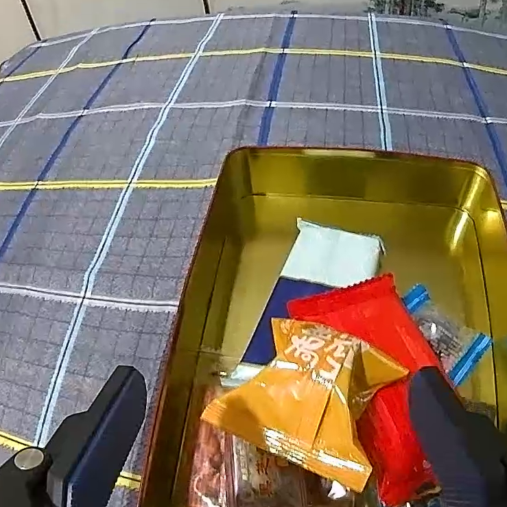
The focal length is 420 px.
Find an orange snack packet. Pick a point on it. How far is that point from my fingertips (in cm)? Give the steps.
Where the fingertips would meet: at (276, 370), depth ≈ 13.1 cm
Orange snack packet: at (299, 409), depth ≈ 14.8 cm
Forward = object depth - fingertip depth = 14.8 - 13.1 = 1.7 cm
Right of the fingertips ≈ 0.8 cm
Down from the fingertips ≈ 2.0 cm
Distance = √(forward² + right² + down²) = √(1.7² + 0.8² + 2.0²) = 2.7 cm
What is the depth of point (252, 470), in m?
0.164
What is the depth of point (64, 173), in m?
0.349
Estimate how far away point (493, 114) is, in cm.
35.6
